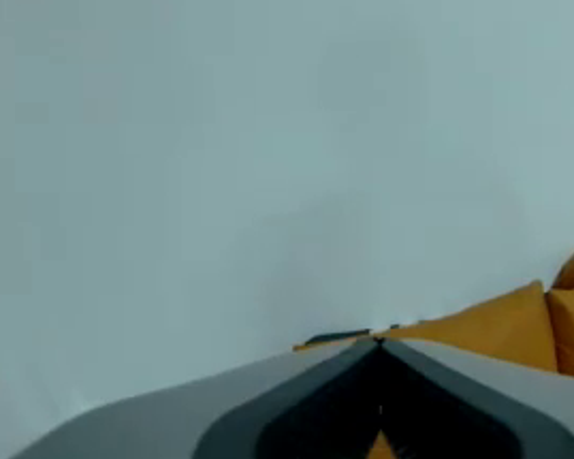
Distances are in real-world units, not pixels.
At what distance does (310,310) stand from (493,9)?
861 mm

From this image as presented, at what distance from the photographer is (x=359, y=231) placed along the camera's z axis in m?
0.702

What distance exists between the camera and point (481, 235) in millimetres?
660

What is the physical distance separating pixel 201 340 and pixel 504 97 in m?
0.937

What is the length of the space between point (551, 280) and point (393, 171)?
52.2 centimetres

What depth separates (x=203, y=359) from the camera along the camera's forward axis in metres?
0.808

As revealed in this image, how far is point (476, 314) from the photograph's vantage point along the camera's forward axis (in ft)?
1.951

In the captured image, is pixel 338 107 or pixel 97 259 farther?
pixel 97 259

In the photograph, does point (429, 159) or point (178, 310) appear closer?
point (429, 159)

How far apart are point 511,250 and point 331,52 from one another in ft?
2.099

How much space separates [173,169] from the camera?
73.2 centimetres

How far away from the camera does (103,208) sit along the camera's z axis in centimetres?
76.9

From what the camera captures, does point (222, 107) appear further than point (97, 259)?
No

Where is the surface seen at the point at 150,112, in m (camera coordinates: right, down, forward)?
(-0.319, -0.254, 0.716)

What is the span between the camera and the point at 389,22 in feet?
1.994

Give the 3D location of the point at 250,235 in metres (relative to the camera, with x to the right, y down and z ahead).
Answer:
(-0.080, 0.014, 0.736)

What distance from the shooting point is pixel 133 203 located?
2.488ft

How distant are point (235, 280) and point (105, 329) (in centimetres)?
38.9

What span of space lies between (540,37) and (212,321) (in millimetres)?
1081

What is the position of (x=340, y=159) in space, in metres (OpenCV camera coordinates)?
(0.111, -0.152, 0.680)

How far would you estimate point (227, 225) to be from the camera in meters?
0.739
